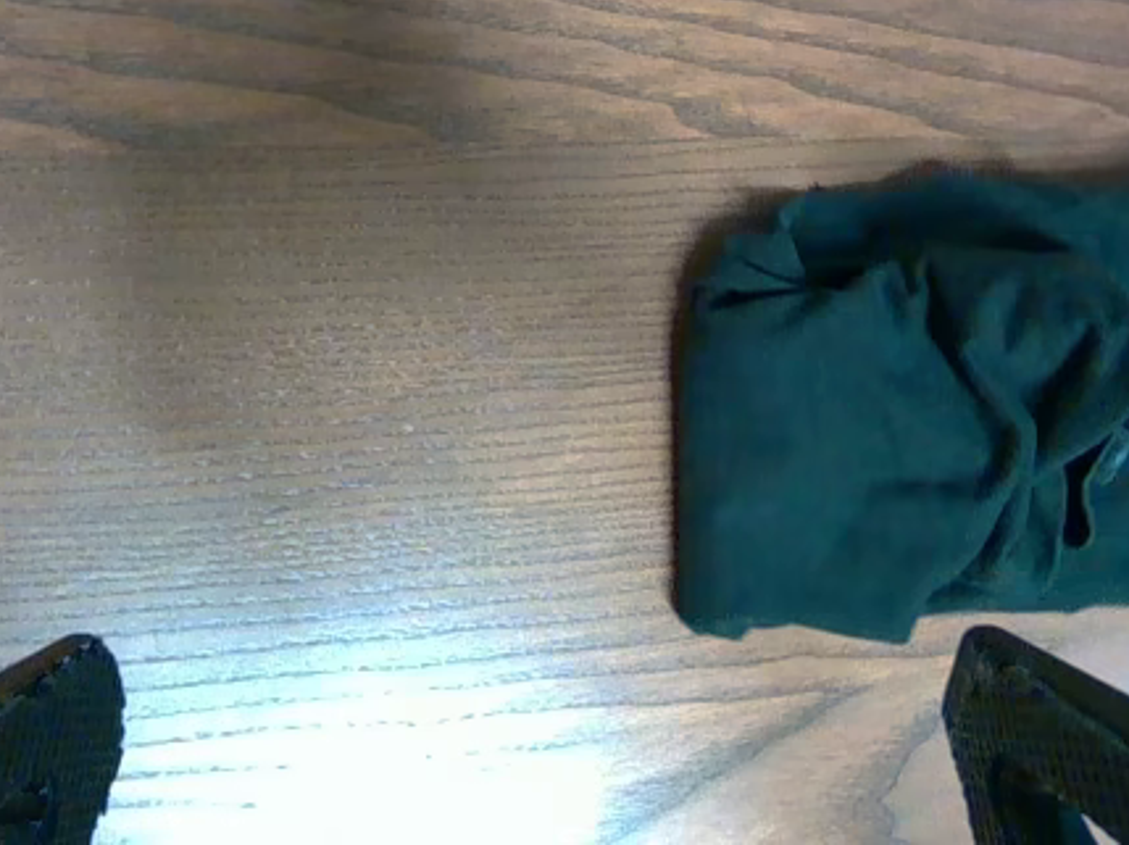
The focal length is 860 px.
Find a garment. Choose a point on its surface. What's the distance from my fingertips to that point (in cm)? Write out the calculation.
Where the fingertips would meet: pixel (508, 675), depth ≈ 9.5 cm
Garment: pixel (1017, 411), depth ≈ 27.7 cm
Forward = object depth - fingertip depth = 27.7 - 9.5 = 18.2 cm
Right of the fingertips ≈ 16.4 cm
Down from the fingertips ≈ -2.1 cm
Straight-line distance = √(forward² + right² + down²) = √(18.2² + 16.4² + (-2.1)²) = 24.6 cm
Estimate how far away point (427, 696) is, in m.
0.241
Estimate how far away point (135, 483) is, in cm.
22.5
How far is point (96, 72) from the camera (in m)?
0.229
